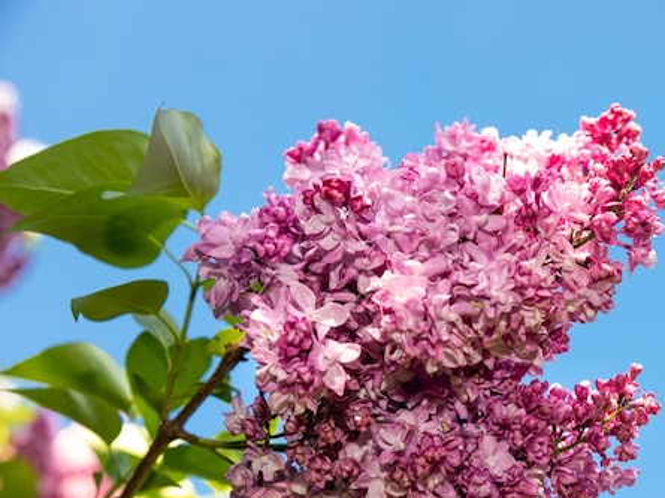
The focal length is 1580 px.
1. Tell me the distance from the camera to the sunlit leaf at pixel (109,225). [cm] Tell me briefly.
57.2 cm.
